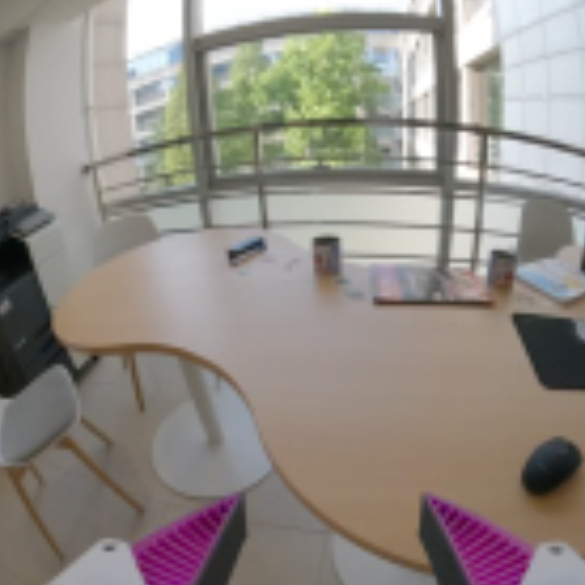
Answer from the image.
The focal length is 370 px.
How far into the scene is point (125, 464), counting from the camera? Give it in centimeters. Point (125, 464) sits about 138.3 cm away.
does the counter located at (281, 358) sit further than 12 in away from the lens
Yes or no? Yes
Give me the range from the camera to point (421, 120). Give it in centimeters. That's 185.8 cm.
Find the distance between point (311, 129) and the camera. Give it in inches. Depth: 81.5 in.
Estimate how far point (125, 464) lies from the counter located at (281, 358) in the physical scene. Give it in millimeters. approx 1197 mm
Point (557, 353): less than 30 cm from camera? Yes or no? No
